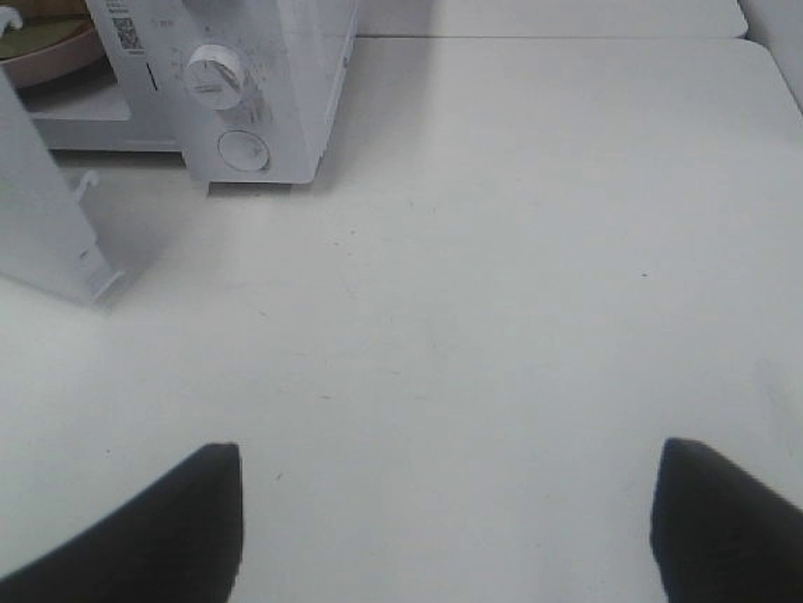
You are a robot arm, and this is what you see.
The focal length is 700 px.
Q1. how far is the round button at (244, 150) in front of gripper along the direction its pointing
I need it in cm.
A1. around 41.0 cm

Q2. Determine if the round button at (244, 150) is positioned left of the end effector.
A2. yes

